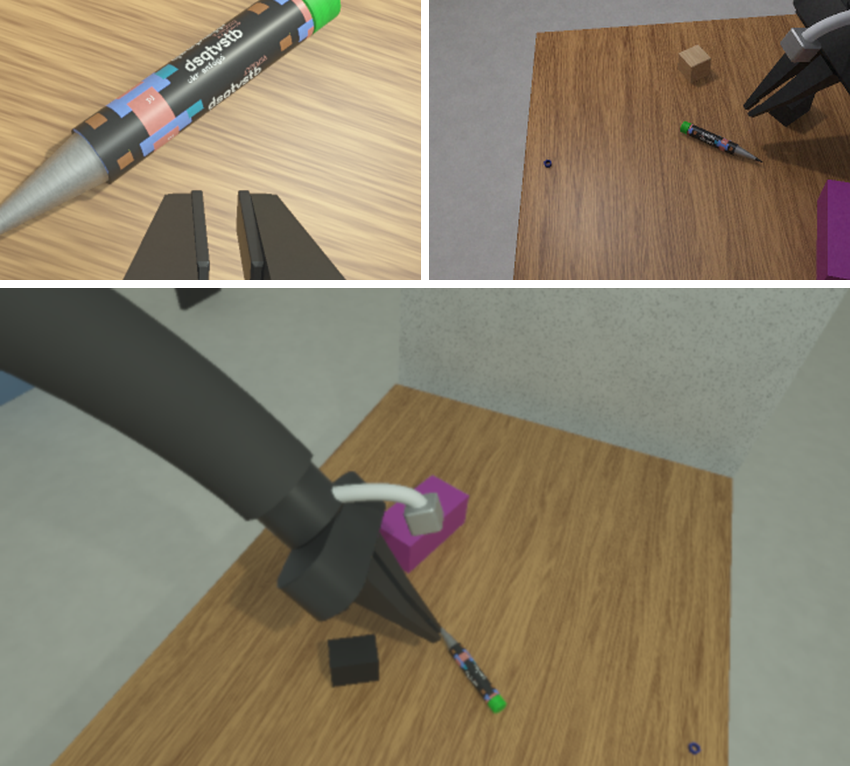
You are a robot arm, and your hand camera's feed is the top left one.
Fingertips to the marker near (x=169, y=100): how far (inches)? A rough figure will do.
2 in.
